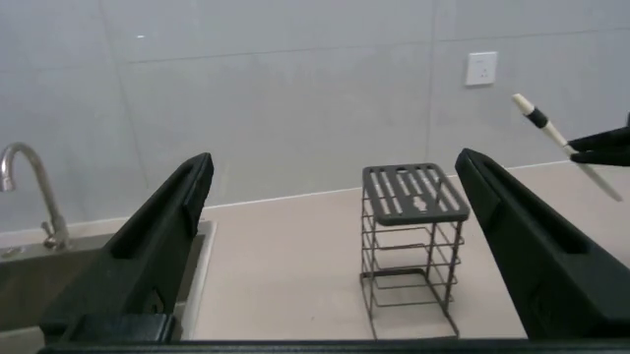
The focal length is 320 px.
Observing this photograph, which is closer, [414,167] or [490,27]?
[414,167]

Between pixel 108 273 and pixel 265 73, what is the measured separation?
2.513 feet

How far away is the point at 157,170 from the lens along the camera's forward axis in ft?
2.670

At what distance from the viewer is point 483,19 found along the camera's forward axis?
80.5 centimetres

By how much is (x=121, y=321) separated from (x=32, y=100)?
0.896 m

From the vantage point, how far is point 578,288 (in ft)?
0.230

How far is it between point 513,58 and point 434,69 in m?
0.228

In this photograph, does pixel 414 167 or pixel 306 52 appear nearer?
pixel 414 167

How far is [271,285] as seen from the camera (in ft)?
1.829

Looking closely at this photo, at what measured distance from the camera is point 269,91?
79.8cm

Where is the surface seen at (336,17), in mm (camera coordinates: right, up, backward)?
(57, 391, -762)

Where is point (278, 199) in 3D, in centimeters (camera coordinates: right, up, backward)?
(-9.6, -5.2, -89.9)

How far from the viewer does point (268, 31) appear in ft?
2.463

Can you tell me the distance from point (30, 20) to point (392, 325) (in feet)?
2.972

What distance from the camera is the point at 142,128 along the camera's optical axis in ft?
2.535

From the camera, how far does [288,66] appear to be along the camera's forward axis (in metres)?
0.786

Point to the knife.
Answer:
(551,133)

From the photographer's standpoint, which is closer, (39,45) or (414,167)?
(414,167)

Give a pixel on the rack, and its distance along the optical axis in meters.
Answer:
(413, 245), 0.646 meters
